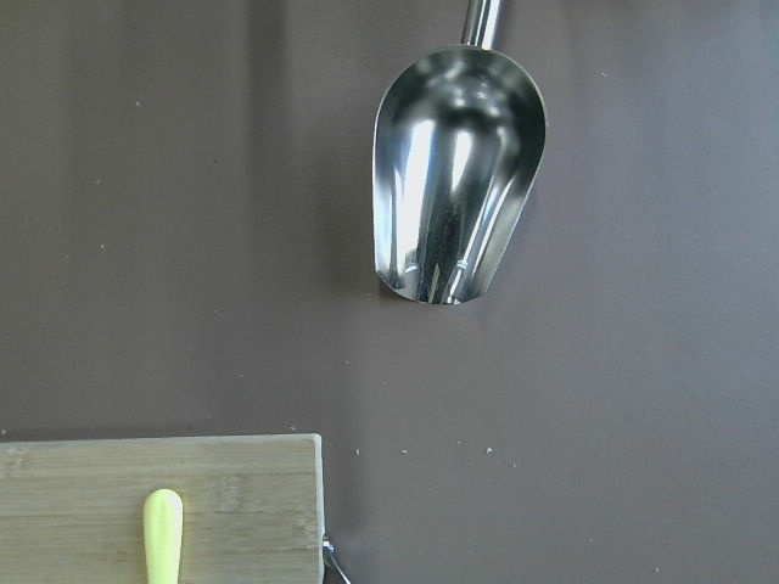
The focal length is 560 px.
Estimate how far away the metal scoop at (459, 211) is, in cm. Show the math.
Real size ≈ 14.8 cm
Edge pixels: (459, 44), (459, 303)
Apparent size = 303 - 44 = 259 px
Depth = focal length · real size / apparent size = 560 · 14.8 / 259 = 32.0 cm
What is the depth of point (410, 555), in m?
0.345
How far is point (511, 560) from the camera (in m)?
0.342
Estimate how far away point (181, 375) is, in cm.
35.8
